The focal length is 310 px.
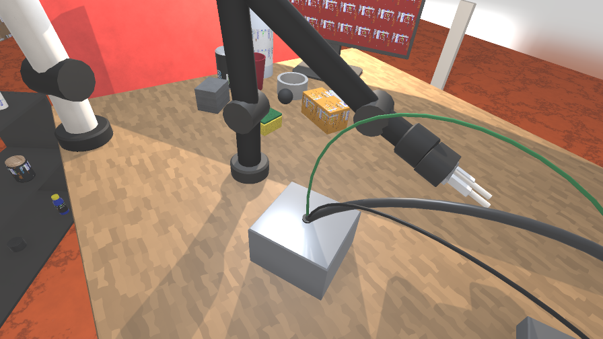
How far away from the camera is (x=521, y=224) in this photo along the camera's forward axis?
0.293 metres

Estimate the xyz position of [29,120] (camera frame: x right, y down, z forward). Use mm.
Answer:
(-1263, -227, 1446)

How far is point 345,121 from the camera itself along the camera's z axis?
2.651ft

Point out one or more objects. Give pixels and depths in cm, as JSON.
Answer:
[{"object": "monitor", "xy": [363, 26], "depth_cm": 96.8}, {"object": "ball", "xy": [285, 96], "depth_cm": 87.5}, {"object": "block", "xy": [212, 95], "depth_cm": 80.7}, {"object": "box", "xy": [325, 110], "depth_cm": 77.2}]

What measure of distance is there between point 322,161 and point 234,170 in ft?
0.670

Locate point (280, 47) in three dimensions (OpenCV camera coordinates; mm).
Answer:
(-94, -561, 1427)

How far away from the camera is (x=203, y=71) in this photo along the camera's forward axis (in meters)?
1.280

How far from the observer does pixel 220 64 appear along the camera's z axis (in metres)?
0.904

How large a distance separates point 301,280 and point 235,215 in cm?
18.6

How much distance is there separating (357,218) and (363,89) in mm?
214

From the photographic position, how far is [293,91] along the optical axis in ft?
2.984

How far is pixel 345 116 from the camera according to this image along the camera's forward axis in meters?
0.796

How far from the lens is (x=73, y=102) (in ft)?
2.083

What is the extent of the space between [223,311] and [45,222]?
1.637 m

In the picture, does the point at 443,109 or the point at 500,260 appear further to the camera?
the point at 443,109

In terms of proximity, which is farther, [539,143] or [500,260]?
[539,143]

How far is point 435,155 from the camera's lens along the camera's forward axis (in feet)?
1.561

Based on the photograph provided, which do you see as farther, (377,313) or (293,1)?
(293,1)
